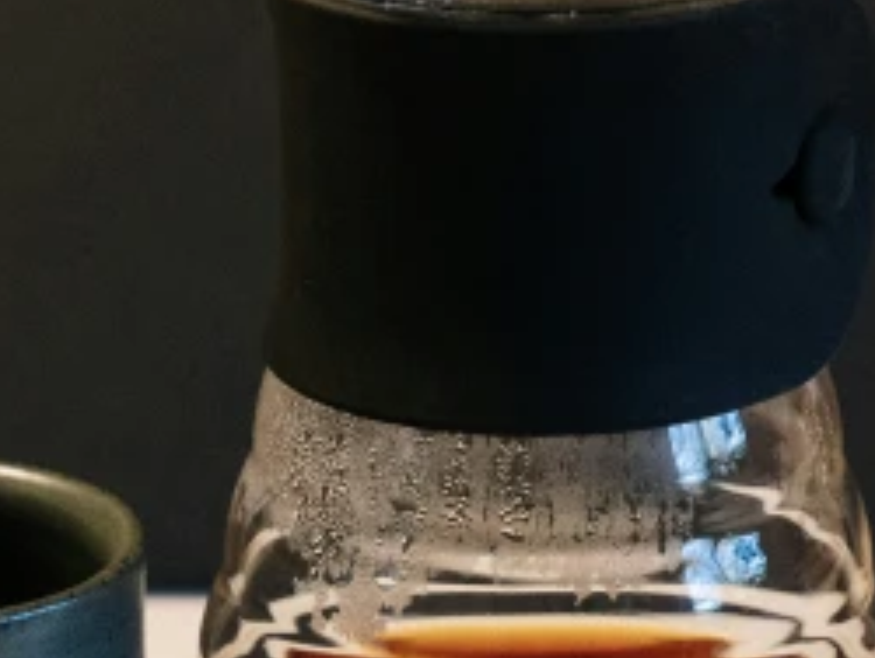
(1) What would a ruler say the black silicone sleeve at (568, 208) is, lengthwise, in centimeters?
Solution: That's around 9.2 cm.
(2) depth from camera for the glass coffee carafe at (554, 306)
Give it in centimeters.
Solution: 83.6 cm or so.
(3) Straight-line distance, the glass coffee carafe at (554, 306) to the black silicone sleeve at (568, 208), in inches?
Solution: Around 0.6 in, point to point.
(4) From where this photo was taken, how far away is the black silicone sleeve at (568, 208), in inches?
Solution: About 32.8 in from the camera.
